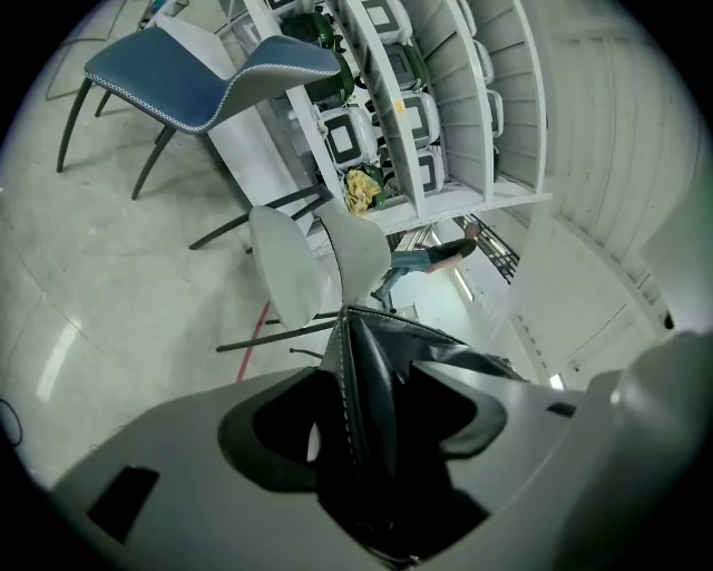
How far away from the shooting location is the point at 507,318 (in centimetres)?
281.8

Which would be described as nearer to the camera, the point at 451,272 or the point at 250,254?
the point at 250,254

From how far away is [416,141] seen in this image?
76.5 centimetres

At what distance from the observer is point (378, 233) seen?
842mm

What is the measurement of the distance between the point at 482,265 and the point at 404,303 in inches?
96.55

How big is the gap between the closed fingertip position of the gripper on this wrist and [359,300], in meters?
0.638

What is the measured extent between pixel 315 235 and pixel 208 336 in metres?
1.031

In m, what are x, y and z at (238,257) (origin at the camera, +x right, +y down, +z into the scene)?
(-0.679, -0.164, 0.840)

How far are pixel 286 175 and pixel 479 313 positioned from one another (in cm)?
485.5

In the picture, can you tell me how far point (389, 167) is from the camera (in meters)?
1.259

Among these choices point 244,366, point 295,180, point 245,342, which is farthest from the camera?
point 295,180

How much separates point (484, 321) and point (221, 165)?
5.241 m

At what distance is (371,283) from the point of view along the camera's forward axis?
79.6 centimetres

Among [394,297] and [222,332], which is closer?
[222,332]

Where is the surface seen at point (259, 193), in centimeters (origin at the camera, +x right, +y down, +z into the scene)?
(-59.6, -55.6, 85.7)

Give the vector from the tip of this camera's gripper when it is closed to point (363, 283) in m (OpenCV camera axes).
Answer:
(0.019, -0.063, 0.690)

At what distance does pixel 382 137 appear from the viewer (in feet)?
3.507

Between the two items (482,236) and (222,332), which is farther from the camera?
(482,236)

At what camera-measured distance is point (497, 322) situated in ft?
10.750

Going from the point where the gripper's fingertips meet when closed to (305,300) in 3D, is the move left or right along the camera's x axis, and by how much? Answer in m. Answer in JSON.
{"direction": "left", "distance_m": 0.202}

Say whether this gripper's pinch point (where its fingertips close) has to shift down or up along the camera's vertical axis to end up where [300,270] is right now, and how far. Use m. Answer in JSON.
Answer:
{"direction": "up", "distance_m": 0.113}

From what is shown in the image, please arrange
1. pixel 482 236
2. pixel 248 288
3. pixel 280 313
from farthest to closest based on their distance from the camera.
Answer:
pixel 482 236 > pixel 248 288 > pixel 280 313

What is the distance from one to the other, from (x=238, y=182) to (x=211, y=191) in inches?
6.55

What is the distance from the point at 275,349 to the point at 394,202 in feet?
4.604

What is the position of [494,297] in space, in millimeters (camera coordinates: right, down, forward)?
(3347, 281, 3501)

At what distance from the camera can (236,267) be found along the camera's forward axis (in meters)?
0.812

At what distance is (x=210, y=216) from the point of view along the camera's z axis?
665mm
